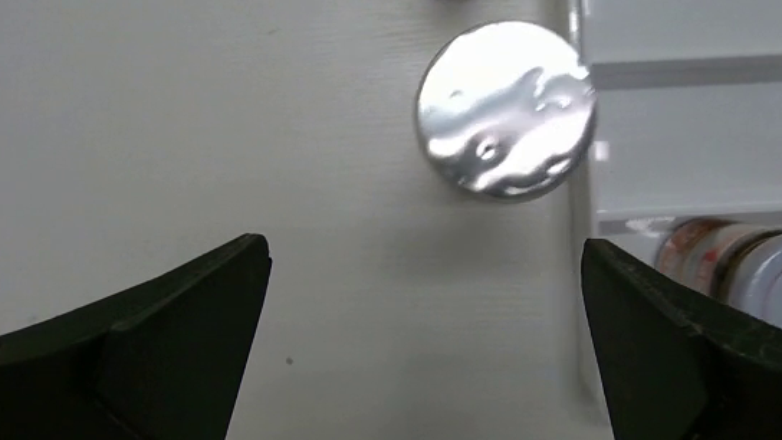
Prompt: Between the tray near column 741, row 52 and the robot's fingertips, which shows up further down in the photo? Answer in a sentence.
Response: In the photo, the robot's fingertips appear further down.

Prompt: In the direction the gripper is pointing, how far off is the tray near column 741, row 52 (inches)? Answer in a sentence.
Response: The approach depth from the fingertips to the tray near column 741, row 52 is about 7.0 in.

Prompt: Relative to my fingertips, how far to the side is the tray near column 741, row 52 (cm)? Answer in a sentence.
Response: Seen from the wrist camera, the tray near column 741, row 52 is offset from the fingertips by 17.3 cm to the right.

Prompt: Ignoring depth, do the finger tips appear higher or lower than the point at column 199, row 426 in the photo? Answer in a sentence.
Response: In the photo, the finger tips appear higher than the point at column 199, row 426.

